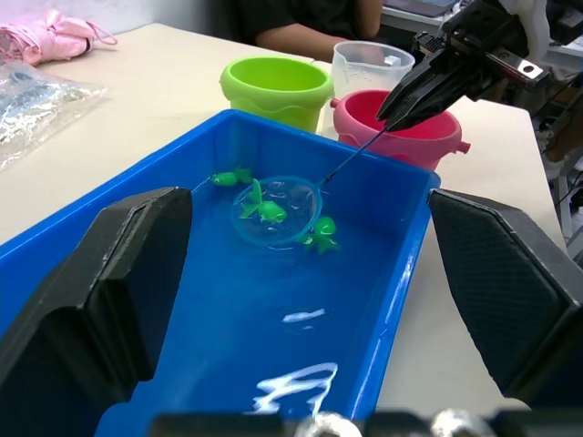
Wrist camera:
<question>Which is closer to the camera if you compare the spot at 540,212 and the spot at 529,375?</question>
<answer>The spot at 529,375.</answer>
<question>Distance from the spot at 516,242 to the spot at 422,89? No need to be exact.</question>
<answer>Approximately 0.22 m.</answer>
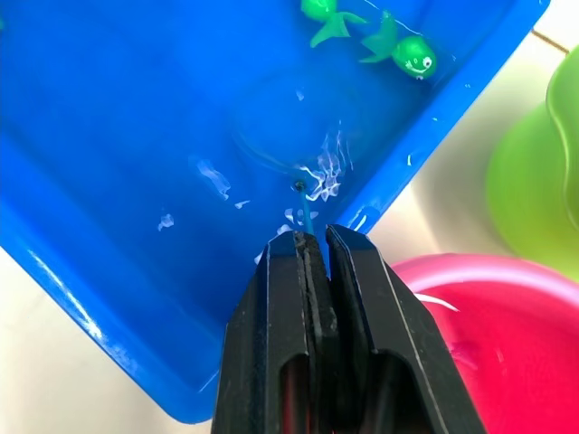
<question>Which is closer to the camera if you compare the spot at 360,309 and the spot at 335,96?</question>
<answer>The spot at 360,309.</answer>
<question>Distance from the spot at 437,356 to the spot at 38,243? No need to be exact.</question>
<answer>Approximately 0.11 m.</answer>
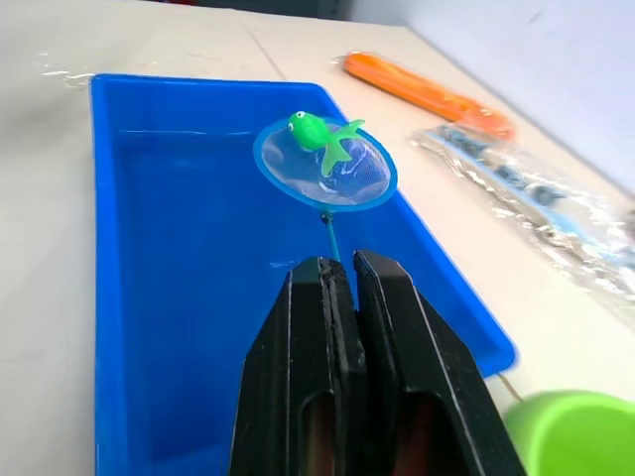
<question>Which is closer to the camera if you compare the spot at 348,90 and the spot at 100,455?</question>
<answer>The spot at 100,455.</answer>
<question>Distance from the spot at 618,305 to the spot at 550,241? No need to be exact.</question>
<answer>Approximately 0.08 m.</answer>
